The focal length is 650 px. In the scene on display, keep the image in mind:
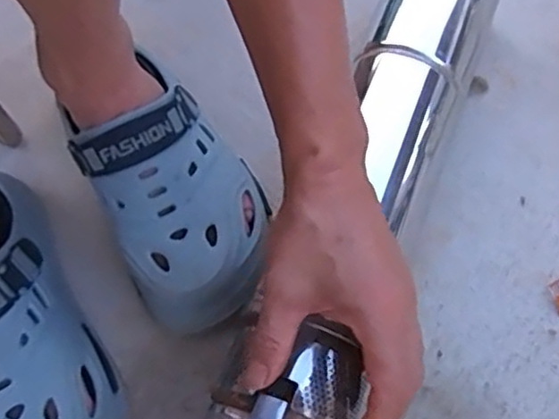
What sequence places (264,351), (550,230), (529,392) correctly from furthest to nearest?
(550,230)
(529,392)
(264,351)

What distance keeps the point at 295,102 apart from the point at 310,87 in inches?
0.40

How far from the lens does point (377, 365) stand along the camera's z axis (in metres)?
0.325

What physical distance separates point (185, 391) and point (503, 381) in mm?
226

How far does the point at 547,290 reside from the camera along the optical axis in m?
0.461

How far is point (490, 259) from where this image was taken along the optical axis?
47.5cm

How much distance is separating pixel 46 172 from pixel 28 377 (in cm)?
20.5

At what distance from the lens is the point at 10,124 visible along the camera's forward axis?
57.7cm

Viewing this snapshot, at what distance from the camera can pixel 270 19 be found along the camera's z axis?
12.62 inches

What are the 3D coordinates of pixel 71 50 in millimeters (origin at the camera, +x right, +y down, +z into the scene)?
(-121, -94, 418)

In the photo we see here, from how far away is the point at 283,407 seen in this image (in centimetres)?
36.1

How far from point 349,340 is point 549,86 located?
11.95 inches

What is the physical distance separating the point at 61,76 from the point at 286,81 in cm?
18.5

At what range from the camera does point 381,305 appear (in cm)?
32.6

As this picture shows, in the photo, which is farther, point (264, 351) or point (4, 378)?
point (4, 378)

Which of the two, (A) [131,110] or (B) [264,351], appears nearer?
(B) [264,351]

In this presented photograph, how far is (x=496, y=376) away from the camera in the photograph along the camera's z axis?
0.438m

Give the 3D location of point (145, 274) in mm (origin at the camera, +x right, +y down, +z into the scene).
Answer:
(-90, 45, 468)

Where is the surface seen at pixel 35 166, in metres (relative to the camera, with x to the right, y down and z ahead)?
(-0.199, -0.035, 0.585)

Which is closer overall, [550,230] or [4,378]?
[4,378]

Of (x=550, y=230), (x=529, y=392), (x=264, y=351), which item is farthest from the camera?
(x=550, y=230)

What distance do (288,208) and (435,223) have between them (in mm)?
197

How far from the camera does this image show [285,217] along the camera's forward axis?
338 mm
